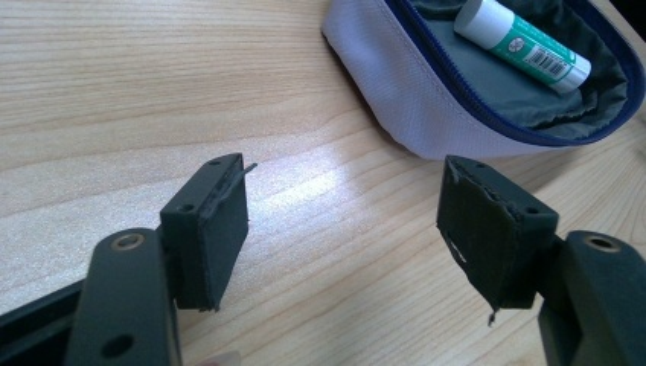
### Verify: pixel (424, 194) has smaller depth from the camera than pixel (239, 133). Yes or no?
no

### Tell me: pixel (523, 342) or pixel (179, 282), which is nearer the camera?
pixel (179, 282)

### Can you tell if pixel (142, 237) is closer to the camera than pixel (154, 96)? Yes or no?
yes

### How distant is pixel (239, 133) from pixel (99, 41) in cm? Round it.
6

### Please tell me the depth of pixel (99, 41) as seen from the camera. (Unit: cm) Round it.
12

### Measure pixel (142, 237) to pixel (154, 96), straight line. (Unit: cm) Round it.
7

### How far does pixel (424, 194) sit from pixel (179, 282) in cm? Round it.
11

